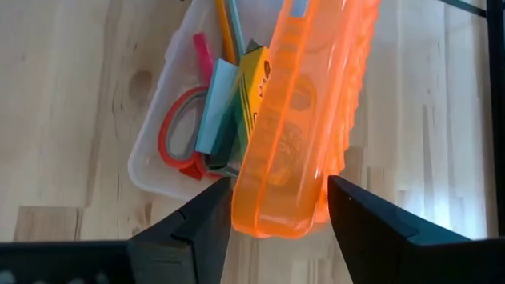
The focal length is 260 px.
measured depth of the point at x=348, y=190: 8.7 cm
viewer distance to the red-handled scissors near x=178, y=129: 22.8 cm
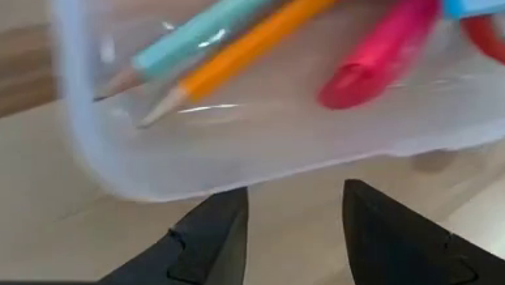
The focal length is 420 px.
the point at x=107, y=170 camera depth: 11.4 cm
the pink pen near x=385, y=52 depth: 12.3 cm
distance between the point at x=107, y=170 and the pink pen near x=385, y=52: 8.5 cm
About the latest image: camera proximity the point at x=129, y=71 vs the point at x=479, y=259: the point at x=479, y=259
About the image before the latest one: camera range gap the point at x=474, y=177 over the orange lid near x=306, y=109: 25.0 cm
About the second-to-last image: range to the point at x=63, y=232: 19.5 cm
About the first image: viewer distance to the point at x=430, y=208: 31.8 cm
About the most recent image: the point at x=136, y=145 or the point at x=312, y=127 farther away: the point at x=312, y=127
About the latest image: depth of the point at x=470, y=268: 6.3 cm
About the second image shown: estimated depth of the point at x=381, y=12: 14.2 cm
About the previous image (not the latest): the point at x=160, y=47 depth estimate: 22.9 cm
